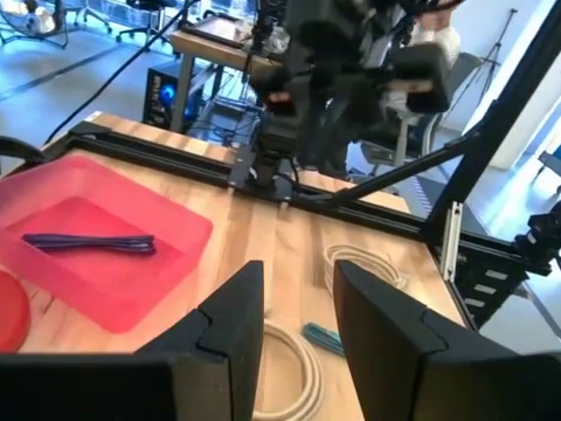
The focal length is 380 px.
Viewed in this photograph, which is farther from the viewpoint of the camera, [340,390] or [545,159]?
[545,159]

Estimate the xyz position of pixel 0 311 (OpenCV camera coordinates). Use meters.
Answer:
(-0.279, 0.101, 0.363)

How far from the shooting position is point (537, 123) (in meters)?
3.967

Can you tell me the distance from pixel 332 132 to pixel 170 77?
2.376 meters

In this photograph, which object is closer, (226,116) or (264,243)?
(264,243)

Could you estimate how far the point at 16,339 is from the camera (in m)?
0.357

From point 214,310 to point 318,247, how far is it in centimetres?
59.9

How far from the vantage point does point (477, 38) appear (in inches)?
169.83

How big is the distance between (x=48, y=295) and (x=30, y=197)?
167 mm

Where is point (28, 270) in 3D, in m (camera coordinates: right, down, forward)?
(-0.286, 0.068, 0.416)

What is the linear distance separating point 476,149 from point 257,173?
1.301ft

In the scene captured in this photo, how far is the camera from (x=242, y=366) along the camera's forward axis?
69mm

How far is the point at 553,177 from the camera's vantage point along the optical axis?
4.361 meters

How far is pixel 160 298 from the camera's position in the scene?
1.502ft

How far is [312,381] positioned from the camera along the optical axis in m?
0.428

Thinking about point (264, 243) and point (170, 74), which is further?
point (170, 74)

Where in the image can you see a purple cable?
[89,243]

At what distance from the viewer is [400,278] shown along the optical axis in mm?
651
